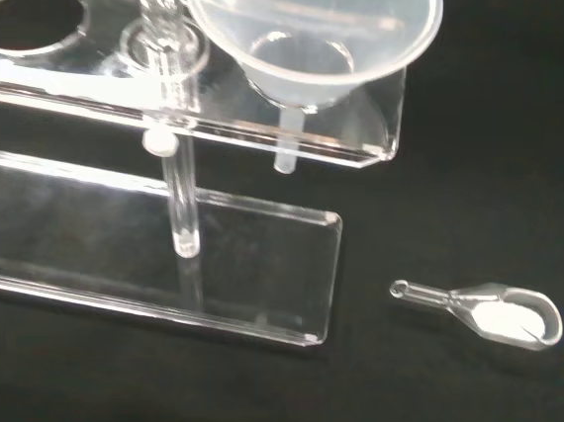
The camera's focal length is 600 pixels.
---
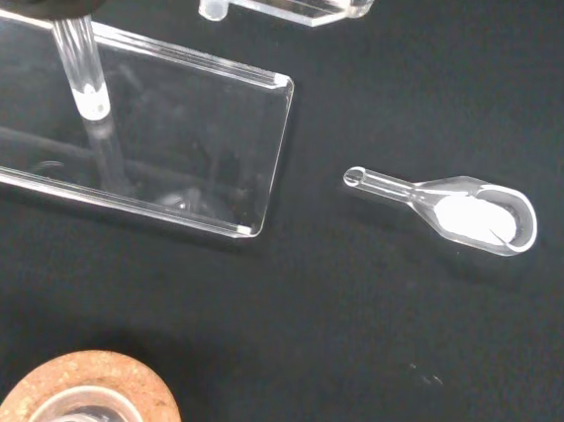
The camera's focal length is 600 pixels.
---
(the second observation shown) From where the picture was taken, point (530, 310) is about 329 mm away.
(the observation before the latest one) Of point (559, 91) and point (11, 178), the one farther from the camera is point (559, 91).
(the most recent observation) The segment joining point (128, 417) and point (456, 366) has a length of 165 mm.
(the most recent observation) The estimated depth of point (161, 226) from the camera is 306 mm.
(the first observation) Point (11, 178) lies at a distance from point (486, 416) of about 344 mm.
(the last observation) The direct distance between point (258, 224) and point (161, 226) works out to 50 mm.
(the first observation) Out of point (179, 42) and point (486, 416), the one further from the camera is point (486, 416).
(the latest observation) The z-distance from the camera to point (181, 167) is 315 mm.
